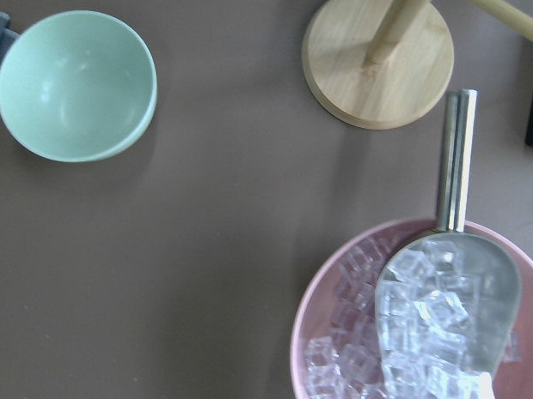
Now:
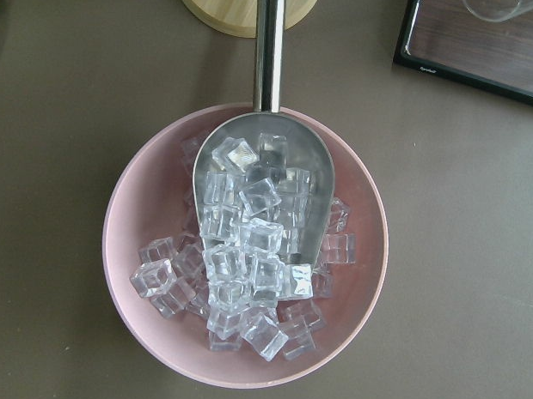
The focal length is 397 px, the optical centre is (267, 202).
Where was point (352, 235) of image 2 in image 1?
[516, 334]
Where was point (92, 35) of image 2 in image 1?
[233, 135]
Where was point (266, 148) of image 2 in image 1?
[443, 259]
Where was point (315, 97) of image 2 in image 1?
hidden
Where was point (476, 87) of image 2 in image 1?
out of view
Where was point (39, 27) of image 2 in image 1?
[184, 131]
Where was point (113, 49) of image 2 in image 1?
[254, 147]
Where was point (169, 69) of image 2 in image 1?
[307, 164]
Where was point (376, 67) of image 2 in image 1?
[508, 151]
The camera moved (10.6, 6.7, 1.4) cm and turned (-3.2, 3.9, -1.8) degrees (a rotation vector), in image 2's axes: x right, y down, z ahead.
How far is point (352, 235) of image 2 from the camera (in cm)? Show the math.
Match in image 1: (516, 334)
Lens distortion: small
Corrected for the turn = (516, 334) rotated by (3.2, -3.9, 1.8) degrees = (472, 312)
Shift in x = 472 - 352 = 120 px
Pixels from centre = 472 - 267 = 205 px
Depth = (focal length * move right - pixels from centre * move ahead) / shift = (397 * 10.6 - 205 * 1.4) / 120 = (4208.2 - 287) / 120 = 3921.2 / 120 = 32.7 cm
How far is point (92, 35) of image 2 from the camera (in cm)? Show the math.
Match in image 1: (233, 135)
Lens distortion: small
Corrected for the turn = (233, 135) rotated by (3.2, -3.9, 1.8) degrees = (208, 110)
Shift in x = 208 - 92 = 116 px
Pixels from centre = 208 - 267 = -59 px
Depth = (focal length * move right - pixels from centre * move ahead) / shift = (397 * 10.6 - (-59) * 1.4) / 116 = (4208.2 - (-82.6)) / 116 = 4290.8 / 116 = 37.0 cm
